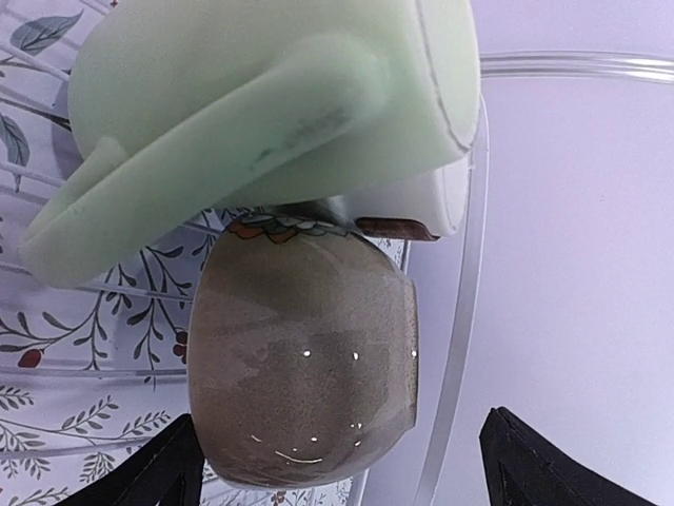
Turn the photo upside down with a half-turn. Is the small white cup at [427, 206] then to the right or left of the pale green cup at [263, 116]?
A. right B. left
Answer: B. left
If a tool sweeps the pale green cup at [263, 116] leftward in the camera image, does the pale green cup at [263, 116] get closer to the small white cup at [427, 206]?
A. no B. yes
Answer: A. no
